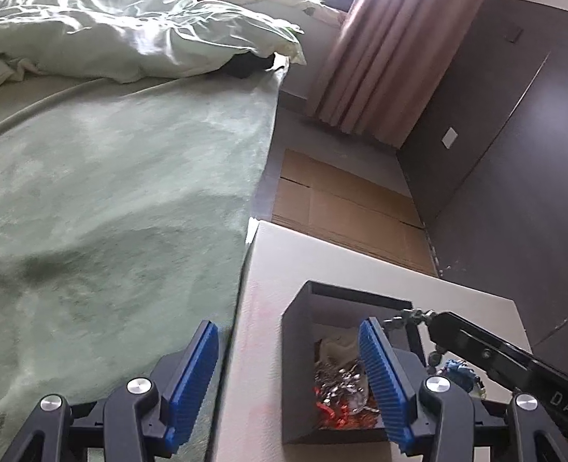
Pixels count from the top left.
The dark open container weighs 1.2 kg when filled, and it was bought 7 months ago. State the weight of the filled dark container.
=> The filled dark container weighs 1.2 kg.
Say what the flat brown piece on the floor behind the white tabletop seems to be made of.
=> Brown cardboard
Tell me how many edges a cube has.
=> A cube has twelve edges.
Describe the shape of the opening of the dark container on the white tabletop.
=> The opening is roughly rectangular.
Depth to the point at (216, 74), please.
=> About 0.636 meters
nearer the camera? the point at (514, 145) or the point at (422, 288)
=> The point at (422, 288)
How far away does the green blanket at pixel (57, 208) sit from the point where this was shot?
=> About 0.265 meters
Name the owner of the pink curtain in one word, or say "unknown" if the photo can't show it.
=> Unknown
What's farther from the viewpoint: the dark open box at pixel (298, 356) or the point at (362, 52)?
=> The point at (362, 52)
